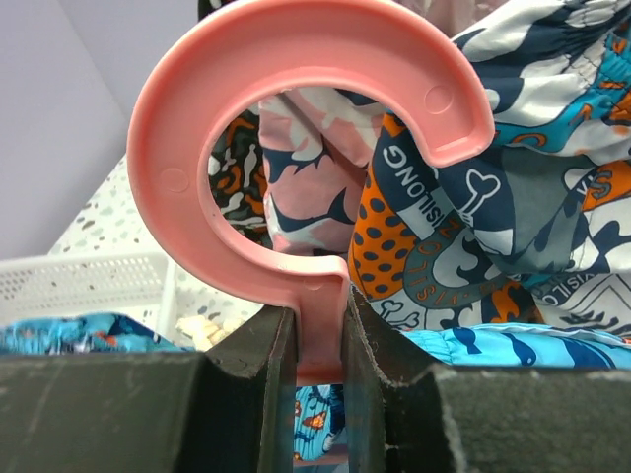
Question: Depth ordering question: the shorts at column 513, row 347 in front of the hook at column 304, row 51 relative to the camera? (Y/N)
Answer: N

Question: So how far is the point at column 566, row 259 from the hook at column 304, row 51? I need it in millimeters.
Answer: Roughly 268 mm in a straight line.

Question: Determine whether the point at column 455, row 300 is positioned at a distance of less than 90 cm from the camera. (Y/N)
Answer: Y

